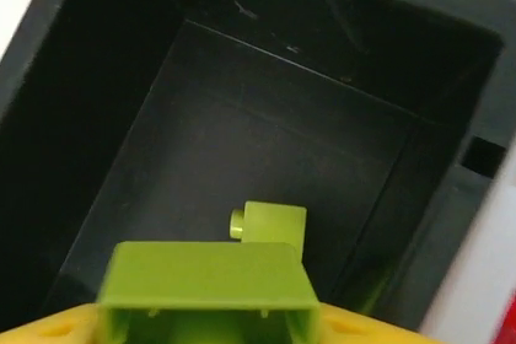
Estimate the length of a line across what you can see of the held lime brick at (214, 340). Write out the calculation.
Physical span ~ 3.3 cm
Endpoints: (98, 340), (317, 340)
Span in pixels = 317 - 98 = 219 px
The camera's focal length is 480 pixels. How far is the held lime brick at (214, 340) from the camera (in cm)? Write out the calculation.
Distance from the camera = focal length * physical span / span in pixels = 480 * 3.3 / 219 = 7.2 cm
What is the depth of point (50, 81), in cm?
13.8
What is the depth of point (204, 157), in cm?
19.1
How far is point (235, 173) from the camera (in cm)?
18.7
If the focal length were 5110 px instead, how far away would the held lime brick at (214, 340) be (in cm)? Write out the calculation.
Distance from the camera = focal length * physical span / span in pixels = 5110 * 3.3 / 219 = 77.0 cm
